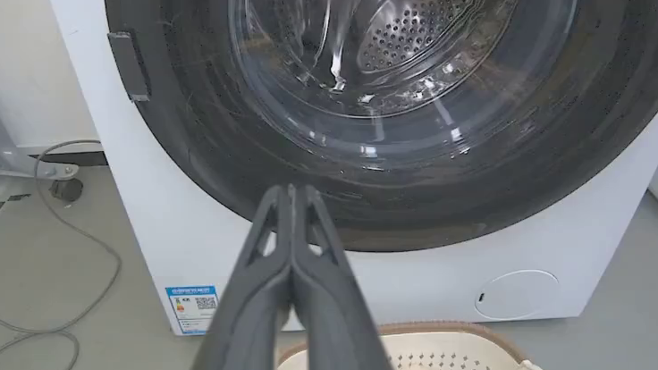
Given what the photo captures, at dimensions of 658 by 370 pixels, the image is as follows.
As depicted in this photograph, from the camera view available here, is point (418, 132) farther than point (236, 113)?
Yes

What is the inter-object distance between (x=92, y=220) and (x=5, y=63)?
0.407 metres

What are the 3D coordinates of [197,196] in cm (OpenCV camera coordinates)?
(-15.3, 1.3, 49.2)

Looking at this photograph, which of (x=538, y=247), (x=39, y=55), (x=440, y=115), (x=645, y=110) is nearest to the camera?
(x=645, y=110)

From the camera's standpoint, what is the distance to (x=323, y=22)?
1.408 feet

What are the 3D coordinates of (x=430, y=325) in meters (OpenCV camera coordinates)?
(0.116, 0.165, 0.523)

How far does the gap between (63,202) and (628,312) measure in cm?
114.6

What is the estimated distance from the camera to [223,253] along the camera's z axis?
0.548 meters

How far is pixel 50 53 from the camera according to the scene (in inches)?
35.84

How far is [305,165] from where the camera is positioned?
468 mm

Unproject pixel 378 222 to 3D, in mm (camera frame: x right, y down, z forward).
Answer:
(52, 42, 482)

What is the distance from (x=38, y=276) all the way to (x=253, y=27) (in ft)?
2.346

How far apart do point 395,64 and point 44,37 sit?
2.720ft

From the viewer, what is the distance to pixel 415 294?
61.6cm

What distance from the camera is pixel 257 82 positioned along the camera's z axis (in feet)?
1.440

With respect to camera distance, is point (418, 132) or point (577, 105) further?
point (418, 132)

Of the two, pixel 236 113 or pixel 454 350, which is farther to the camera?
pixel 454 350

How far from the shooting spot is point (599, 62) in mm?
388

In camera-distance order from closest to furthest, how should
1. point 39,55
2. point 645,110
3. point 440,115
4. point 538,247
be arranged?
point 645,110
point 440,115
point 538,247
point 39,55

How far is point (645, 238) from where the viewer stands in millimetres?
838

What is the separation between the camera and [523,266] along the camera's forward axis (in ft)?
1.941

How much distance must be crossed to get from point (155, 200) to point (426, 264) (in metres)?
0.349

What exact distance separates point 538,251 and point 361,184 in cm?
26.9
